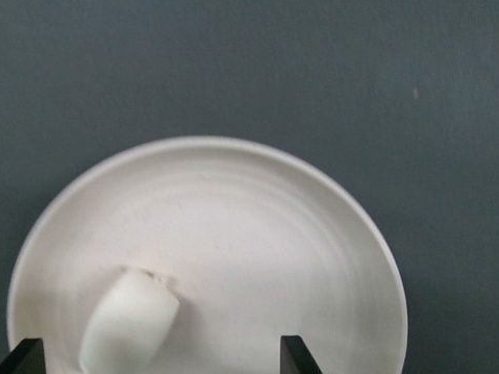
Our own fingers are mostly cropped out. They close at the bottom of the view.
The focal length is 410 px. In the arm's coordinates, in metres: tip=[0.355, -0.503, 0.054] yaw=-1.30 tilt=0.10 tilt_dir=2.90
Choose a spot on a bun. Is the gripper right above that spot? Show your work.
Bun: at (129, 327)
Going straight down, the gripper lands at: (175, 308)
Gap right in the picture: about -0.025 m
Gap up in the picture: about -0.013 m
Picture right, in the arm's axes = (cos(yaw), sin(yaw)) = (cos(-1.30), sin(-1.30)) = (0.267, -0.964)
Picture up, in the arm's axes = (-sin(yaw), cos(yaw)) = (0.964, 0.267)
Move = gap right * picture right + gap up * picture up = -0.025 * (0.267, -0.964) + (-0.013) * (0.964, 0.267) = (-0.019, 0.021) m
New position = tip + move = (0.355, -0.503) + (-0.019, 0.021) = (0.336, -0.482) m
Length of the move = sqrt((-0.019)^2 + 0.021^2) = 0.028 m
Lined up (within 0.02 m)? 0.028 >= 0.02, so no
